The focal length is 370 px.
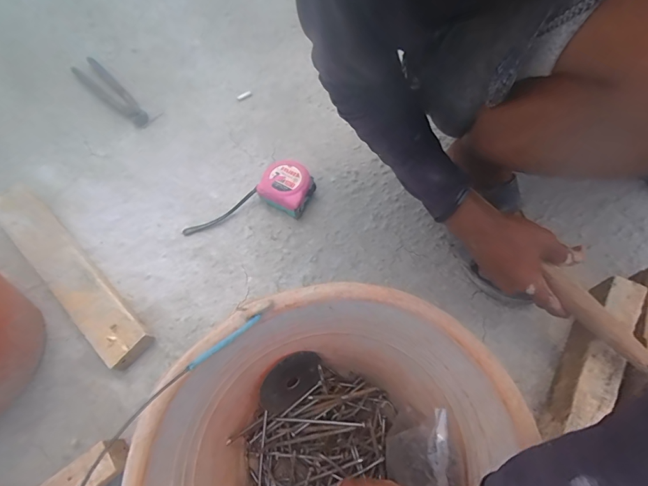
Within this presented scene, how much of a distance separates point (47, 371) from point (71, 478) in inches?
7.05

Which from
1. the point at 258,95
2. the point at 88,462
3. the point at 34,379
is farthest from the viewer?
the point at 258,95

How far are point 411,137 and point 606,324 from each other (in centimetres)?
29.5

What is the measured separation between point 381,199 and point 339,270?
145mm

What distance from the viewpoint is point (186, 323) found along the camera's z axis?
51.2 centimetres

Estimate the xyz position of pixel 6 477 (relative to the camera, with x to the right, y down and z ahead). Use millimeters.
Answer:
(-376, 277, 417)

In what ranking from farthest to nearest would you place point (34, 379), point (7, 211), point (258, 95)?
point (258, 95) > point (7, 211) > point (34, 379)

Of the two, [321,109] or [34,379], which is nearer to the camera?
[34,379]

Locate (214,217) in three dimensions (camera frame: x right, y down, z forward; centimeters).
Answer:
(-18.0, -4.1, 59.5)

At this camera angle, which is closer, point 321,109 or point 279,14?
point 321,109

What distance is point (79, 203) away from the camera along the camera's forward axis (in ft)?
2.009

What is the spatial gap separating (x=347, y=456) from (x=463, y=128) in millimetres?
389

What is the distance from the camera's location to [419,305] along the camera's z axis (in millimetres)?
311

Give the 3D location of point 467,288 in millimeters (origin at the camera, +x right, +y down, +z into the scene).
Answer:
(204, 65, 534)

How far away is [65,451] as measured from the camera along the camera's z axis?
438 mm

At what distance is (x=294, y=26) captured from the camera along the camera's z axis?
819 mm

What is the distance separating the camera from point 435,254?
1.839 feet

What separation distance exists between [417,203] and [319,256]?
0.183 m

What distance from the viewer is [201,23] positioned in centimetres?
82.5

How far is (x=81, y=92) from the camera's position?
2.601 feet

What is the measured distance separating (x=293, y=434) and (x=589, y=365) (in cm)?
34.4

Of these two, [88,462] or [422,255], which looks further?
[422,255]

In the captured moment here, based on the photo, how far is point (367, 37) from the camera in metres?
0.295
